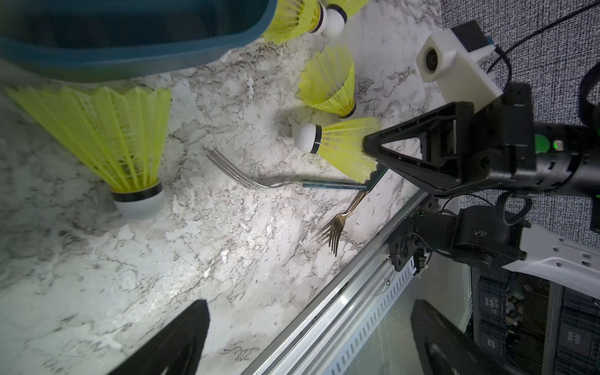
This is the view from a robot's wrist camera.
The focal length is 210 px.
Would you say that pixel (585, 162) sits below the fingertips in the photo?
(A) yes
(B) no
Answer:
(B) no
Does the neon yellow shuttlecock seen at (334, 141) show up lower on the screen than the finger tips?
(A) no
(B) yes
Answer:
(A) no
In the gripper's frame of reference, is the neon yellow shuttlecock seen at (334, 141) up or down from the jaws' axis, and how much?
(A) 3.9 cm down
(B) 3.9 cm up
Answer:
(B) 3.9 cm up
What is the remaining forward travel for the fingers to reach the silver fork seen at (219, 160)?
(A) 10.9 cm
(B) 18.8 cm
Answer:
(A) 10.9 cm
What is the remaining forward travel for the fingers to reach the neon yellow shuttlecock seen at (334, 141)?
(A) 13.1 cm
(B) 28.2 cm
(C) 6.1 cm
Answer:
(A) 13.1 cm
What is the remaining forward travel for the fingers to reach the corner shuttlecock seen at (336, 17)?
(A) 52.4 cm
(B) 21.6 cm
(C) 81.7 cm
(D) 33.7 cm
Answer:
(B) 21.6 cm
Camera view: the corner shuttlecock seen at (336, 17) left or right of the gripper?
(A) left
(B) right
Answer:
(B) right
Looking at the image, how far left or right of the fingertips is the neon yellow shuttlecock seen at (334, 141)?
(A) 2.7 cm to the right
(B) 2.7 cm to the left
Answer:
(A) 2.7 cm to the right
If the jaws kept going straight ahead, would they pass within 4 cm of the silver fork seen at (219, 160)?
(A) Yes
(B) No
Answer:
(B) No
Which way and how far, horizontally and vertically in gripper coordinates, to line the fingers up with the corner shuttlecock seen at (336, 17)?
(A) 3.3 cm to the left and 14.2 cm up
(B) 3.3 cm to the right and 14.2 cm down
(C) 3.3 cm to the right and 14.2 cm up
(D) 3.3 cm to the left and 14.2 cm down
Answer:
(C) 3.3 cm to the right and 14.2 cm up
